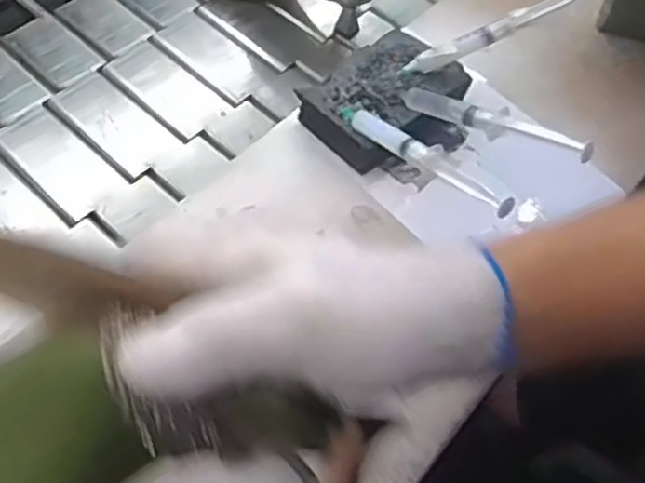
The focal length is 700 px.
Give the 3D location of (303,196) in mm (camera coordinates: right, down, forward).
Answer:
(-16, -36, 552)

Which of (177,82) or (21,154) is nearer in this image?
(21,154)

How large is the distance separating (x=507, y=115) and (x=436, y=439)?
0.756 feet

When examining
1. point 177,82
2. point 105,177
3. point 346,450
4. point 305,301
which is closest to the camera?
point 305,301

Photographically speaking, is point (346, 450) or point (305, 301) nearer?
point (305, 301)

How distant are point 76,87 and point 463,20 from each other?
0.39 m

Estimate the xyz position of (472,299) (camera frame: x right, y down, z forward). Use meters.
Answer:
(0.057, 0.021, 0.281)

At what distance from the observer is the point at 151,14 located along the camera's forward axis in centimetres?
71.0

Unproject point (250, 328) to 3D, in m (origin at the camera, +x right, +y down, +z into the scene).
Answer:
(-0.025, 0.029, 0.244)

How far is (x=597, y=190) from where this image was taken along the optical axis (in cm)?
59.8

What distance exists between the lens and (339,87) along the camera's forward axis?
57.2 cm

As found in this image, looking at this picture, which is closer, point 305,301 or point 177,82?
point 305,301

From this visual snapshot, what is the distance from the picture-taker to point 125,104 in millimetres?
645

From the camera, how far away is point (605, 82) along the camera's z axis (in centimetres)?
68.4

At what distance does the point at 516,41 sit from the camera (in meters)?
0.67

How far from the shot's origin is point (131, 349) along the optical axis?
0.24 metres

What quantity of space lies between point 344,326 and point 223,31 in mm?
536

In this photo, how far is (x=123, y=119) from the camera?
0.63 metres

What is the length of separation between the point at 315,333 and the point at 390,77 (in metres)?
0.38

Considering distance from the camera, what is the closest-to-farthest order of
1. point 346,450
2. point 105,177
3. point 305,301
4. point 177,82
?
point 305,301
point 346,450
point 105,177
point 177,82

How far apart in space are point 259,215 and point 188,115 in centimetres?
16.6

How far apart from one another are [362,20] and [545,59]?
0.20 meters

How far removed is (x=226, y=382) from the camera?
0.809 feet
